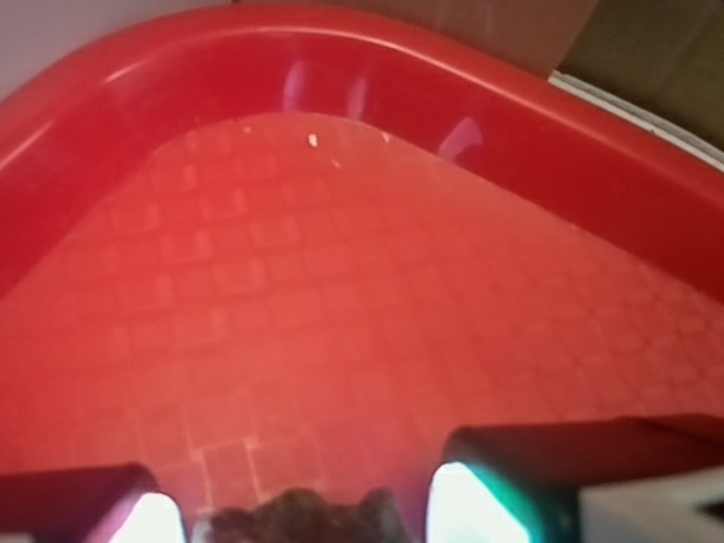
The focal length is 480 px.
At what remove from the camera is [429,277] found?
9.3cm

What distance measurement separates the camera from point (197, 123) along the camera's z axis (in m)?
0.10

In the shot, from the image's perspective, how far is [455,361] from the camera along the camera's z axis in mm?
87

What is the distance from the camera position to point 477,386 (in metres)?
0.09

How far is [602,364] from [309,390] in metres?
0.06

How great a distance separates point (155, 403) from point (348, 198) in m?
0.05

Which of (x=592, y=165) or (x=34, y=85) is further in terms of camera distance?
(x=592, y=165)

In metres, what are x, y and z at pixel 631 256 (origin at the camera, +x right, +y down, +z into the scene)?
(0.058, -0.003, 0.107)

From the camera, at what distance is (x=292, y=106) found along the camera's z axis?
10.5 centimetres

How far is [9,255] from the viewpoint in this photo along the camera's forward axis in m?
0.07

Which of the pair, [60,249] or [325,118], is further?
[325,118]

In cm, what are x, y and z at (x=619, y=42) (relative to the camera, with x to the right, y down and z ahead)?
(7.1, -6.3, 13.7)

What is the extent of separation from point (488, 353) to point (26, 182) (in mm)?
85

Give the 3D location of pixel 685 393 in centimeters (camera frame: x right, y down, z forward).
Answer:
(6.4, 2.4, 9.5)

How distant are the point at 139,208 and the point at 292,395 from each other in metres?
0.04

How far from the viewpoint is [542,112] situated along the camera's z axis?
0.10 m

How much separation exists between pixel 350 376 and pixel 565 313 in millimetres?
46

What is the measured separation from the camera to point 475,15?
101mm

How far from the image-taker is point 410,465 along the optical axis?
7.6cm

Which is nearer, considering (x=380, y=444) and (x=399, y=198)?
(x=380, y=444)

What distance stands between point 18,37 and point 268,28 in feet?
0.15
